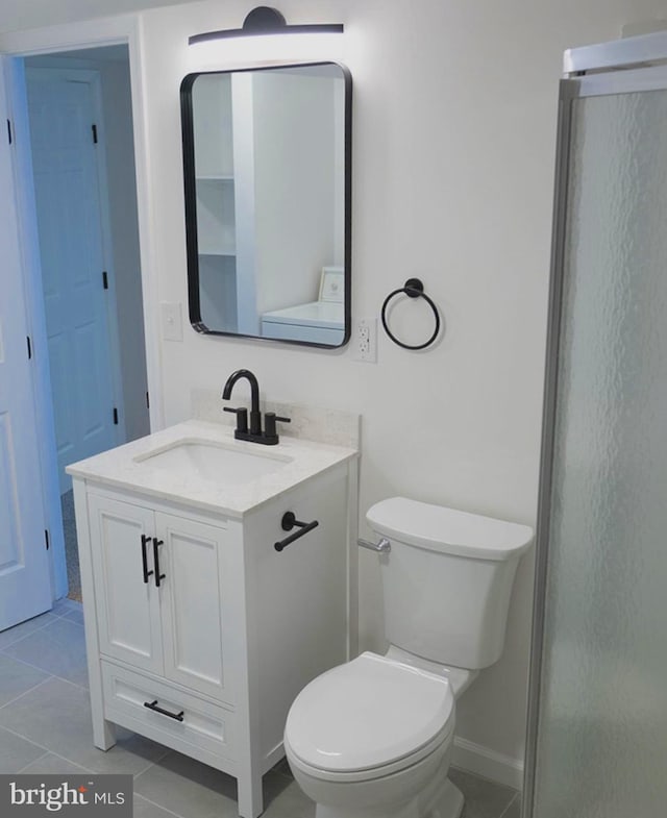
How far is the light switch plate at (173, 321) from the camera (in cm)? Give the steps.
Edge pixels: (170, 302), (173, 341)
True span: about 12.6 cm
Span in pixels = sqrt((173 - 170)^2 + (341 - 302)^2) = 39 px
Focal length: about 900 px
Depth = focal length * true span / span in pixels = 900 * 12.6 / 39 = 290.8 cm
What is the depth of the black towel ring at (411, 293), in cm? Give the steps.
Edge pixels: (393, 290), (428, 348)
True span: about 18.0 cm
Span in pixels = sqrt((428 - 393)^2 + (348 - 290)^2) = 68 px
Depth = focal length * true span / span in pixels = 900 * 18.0 / 68 = 238.2 cm
